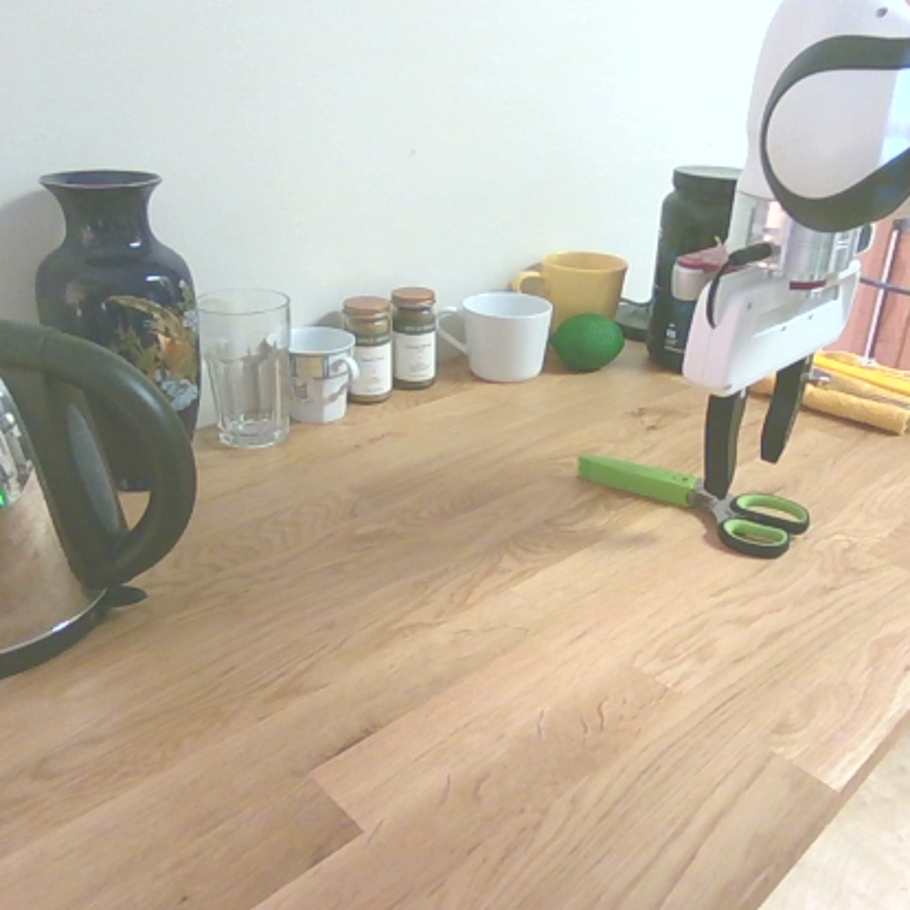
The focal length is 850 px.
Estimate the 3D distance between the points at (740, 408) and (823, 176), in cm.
21.1
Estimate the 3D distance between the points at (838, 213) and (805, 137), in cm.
4.5
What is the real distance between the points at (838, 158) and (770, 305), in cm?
16.5
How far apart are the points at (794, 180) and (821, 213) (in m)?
0.023
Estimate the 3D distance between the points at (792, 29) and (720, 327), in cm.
19.1
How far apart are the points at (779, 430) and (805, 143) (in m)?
0.310
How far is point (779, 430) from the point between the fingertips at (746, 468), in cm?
4.6
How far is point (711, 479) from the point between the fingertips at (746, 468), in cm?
4.8
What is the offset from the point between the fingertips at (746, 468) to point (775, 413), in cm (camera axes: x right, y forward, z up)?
2.7, 1.3, 4.5
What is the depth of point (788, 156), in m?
0.456
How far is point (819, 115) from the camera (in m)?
0.438
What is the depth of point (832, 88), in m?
0.433
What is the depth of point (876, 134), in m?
0.423
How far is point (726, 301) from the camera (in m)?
0.559
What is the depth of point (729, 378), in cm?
57.6
